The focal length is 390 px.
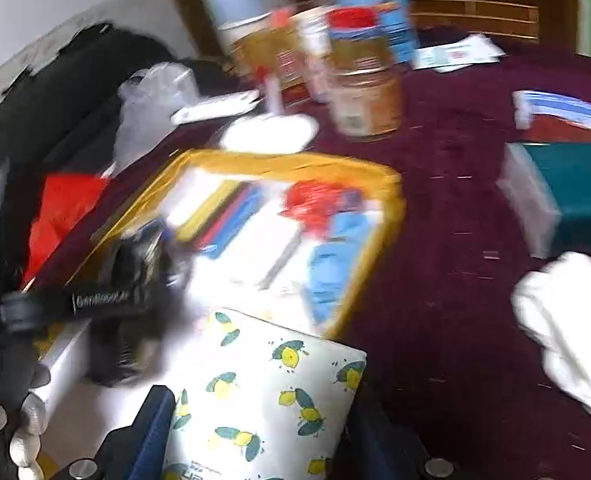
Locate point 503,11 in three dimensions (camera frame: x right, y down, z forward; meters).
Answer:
(0.628, -0.702, 0.882)

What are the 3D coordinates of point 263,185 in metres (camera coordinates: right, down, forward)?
(-0.030, -0.052, 0.360)

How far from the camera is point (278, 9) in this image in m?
0.427

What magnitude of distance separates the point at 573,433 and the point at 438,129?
0.324m

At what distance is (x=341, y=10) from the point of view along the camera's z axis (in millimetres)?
341

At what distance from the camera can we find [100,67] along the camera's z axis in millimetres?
1172

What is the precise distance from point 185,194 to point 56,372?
8.82 inches

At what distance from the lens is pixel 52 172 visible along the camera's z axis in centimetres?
103.8

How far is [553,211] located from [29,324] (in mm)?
324

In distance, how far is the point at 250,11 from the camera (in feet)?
1.435

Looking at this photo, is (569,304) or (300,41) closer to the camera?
(569,304)

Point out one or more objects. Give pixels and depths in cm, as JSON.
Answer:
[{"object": "maroon cloth", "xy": [513, 434], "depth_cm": 17.8}]

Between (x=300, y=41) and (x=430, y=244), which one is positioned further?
(x=300, y=41)

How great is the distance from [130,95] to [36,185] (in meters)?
0.854

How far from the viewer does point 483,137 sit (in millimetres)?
369

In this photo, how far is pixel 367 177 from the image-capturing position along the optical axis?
30.7 cm

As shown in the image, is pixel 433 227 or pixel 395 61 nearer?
pixel 433 227

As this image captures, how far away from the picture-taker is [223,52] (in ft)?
5.493
